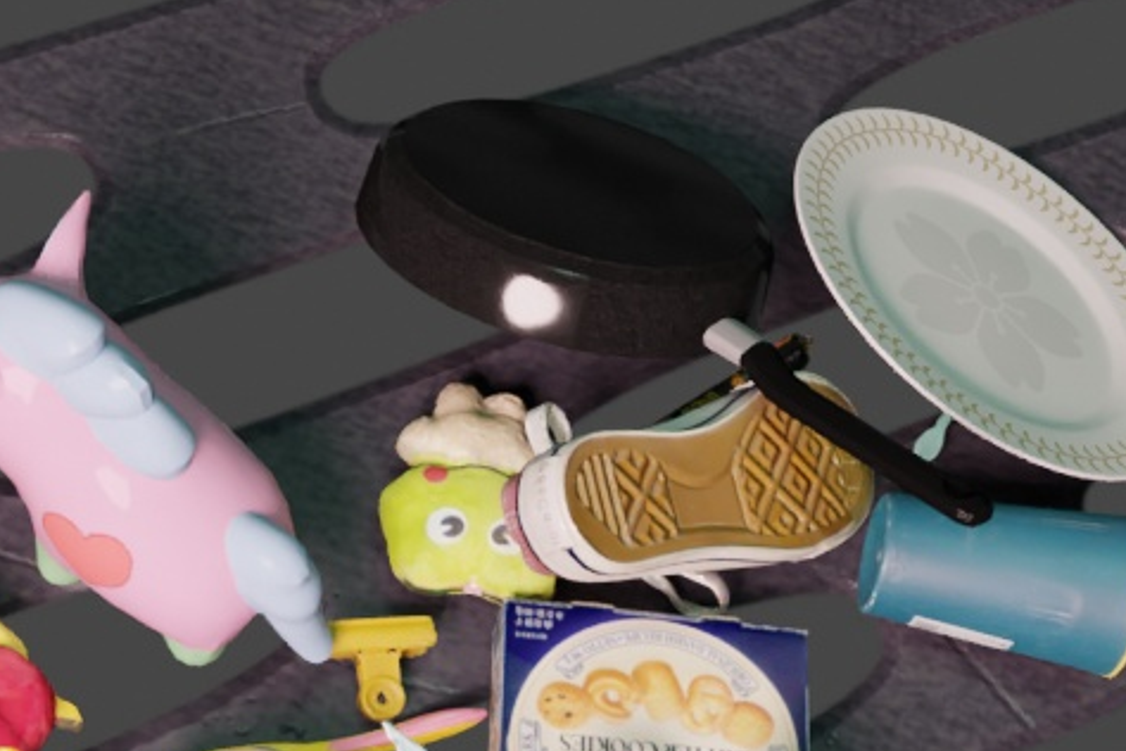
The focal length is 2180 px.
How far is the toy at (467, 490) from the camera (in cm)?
103.3
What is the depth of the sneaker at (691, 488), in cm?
101.5
